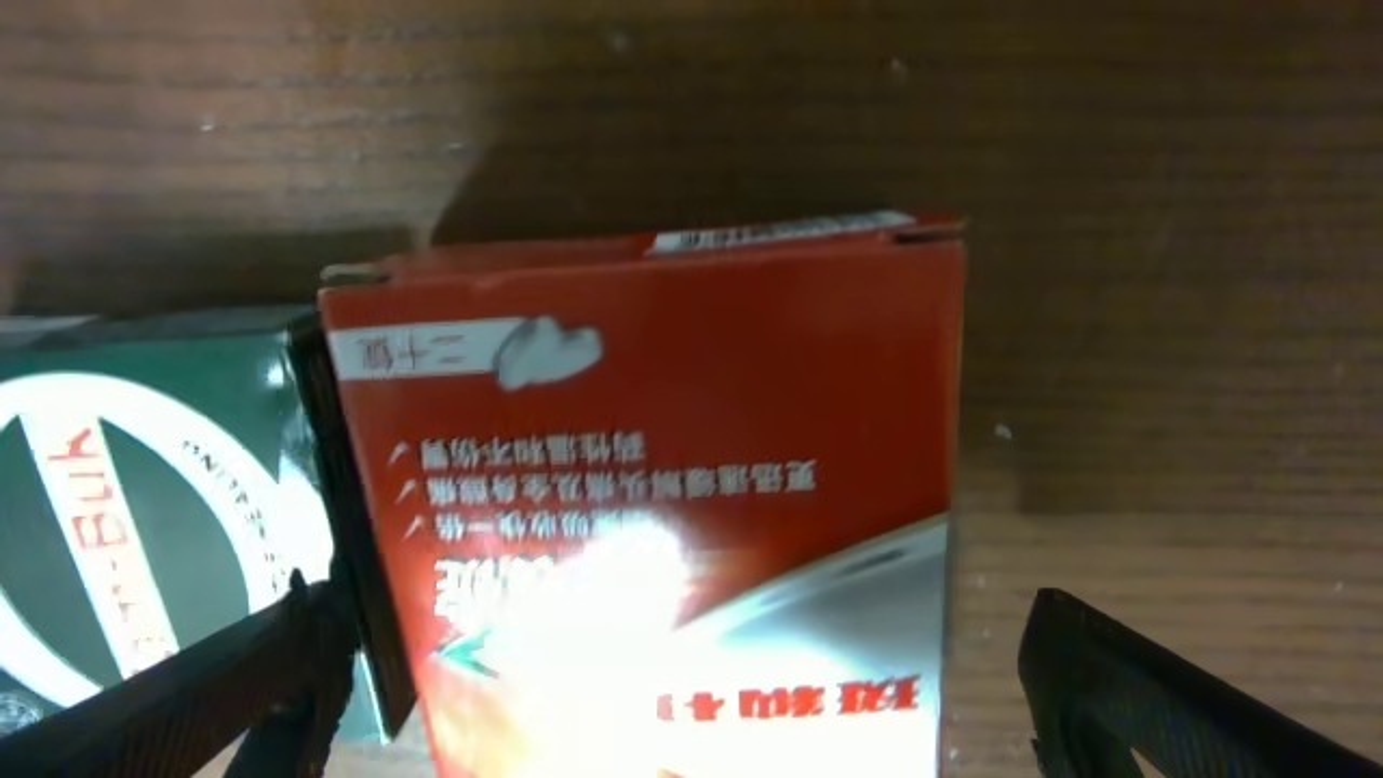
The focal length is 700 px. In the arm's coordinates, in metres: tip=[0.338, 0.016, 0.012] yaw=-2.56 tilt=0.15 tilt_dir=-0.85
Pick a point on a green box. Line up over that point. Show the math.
Green box: pixel (130, 519)
Where the gripper would land: (683, 643)
Offset right in the image ≈ -0.074 m
Offset up in the image ≈ 0.017 m
Image right, in the arm's axes = (cos(yaw), sin(yaw)) = (cos(-2.56), sin(-2.56)) = (-0.836, -0.549)
Image up, in the arm's axes = (-sin(yaw), cos(yaw)) = (0.549, -0.836)
Move = offset right · image right + offset up · image up = -0.074 · (-0.836, -0.549) + 0.017 · (0.549, -0.836) = (0.071, 0.026) m
New position = tip + move = (0.338, 0.016) + (0.071, 0.026) = (0.409, 0.042) m
Distance to move = √(0.071² + 0.026²) = 0.076 m
Lined up before the move (within 0.02 m)? 0.076 ≥ 0.02, so no
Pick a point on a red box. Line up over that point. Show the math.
Red box: pixel (673, 498)
Where the gripper would land: (683, 643)
Offset right in the image ≈ -0.002 m
Offset up in the image ≈ 0.025 m
Image right, in the arm's axes = (cos(yaw), sin(yaw)) = (cos(-2.56), sin(-2.56)) = (-0.836, -0.549)
Image up, in the arm's axes = (-sin(yaw), cos(yaw)) = (0.549, -0.836)
Move = offset right · image right + offset up · image up = -0.002 · (-0.836, -0.549) + 0.025 · (0.549, -0.836) = (0.015, -0.020) m
New position = tip + move = (0.338, 0.016) + (0.015, -0.020) = (0.353, -0.004) m
Distance to move = √(0.015² + (-0.020)²) = 0.025 m
Lined up before the move (within 0.02 m)? 0.025 ≥ 0.02, so no
